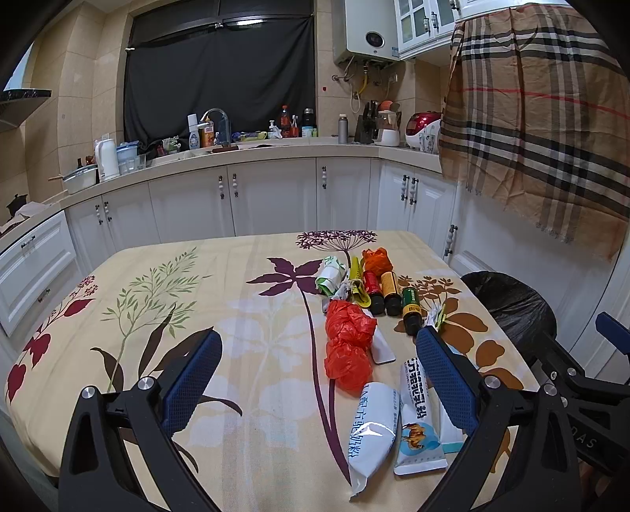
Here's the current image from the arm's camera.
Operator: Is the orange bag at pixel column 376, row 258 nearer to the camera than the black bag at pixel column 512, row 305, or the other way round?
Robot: orange bag
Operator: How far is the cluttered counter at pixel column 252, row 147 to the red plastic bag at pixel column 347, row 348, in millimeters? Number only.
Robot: 1075
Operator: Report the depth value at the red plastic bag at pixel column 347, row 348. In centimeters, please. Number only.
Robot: 21.0
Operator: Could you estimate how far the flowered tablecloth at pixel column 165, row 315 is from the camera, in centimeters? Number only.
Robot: 28.6
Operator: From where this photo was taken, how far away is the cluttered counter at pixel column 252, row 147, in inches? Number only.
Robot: 40.0
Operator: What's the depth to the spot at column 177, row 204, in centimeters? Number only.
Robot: 104.6
